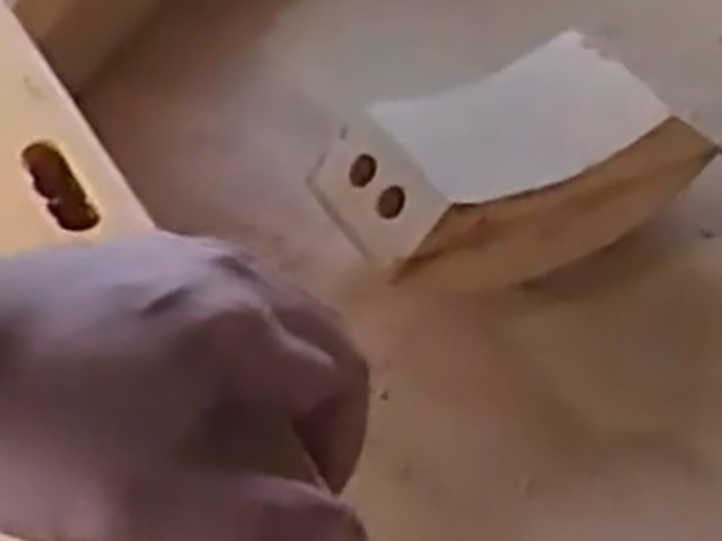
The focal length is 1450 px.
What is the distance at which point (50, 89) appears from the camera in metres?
0.541

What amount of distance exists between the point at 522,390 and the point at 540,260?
6.7 centimetres

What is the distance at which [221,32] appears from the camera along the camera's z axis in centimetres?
75.3

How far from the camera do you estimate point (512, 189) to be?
585 mm

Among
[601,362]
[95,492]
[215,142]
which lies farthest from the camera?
[215,142]

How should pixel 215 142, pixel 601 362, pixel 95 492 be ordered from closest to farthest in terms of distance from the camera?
1. pixel 95 492
2. pixel 601 362
3. pixel 215 142

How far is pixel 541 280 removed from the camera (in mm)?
620

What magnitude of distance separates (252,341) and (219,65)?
36.9 cm

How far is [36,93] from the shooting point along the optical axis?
54.1cm

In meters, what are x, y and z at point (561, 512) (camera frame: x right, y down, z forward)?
(0.075, 0.090, 0.539)

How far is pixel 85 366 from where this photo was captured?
38.2cm

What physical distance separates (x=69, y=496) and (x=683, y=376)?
0.290 m

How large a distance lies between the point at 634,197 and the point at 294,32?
0.724 feet

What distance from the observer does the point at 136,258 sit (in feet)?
1.356

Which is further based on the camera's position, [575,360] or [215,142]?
[215,142]

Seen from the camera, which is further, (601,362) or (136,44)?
(136,44)

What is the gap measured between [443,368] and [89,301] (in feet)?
0.735

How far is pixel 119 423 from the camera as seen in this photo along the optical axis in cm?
37.6

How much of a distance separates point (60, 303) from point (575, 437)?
244 millimetres

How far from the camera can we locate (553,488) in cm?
54.8

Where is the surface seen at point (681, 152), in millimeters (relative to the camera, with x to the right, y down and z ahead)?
(137, -50, 616)

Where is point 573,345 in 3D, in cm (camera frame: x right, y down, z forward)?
(8.8, 3.1, 59.6)

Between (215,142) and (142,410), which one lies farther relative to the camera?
(215,142)
